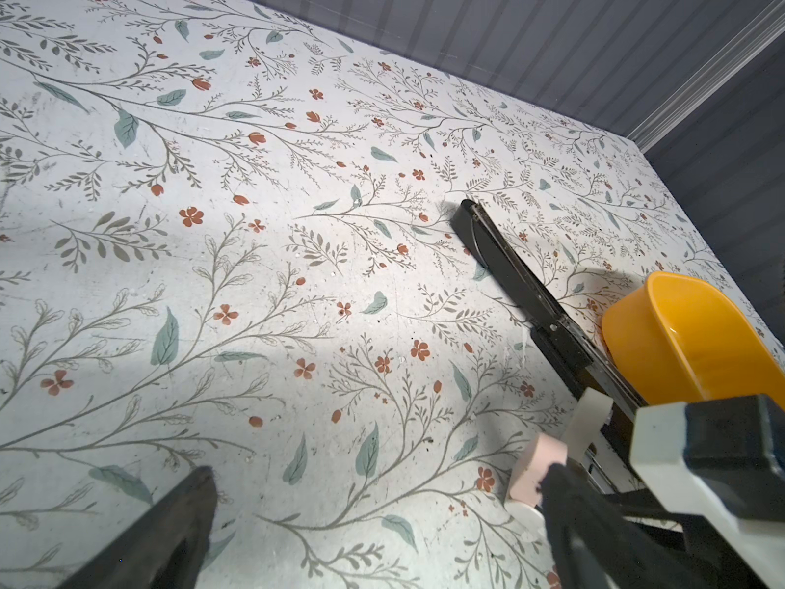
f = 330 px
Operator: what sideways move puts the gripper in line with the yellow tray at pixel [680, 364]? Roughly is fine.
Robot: 10in to the right
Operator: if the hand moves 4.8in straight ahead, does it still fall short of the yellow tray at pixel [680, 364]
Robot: yes
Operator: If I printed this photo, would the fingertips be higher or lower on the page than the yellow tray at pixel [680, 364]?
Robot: lower
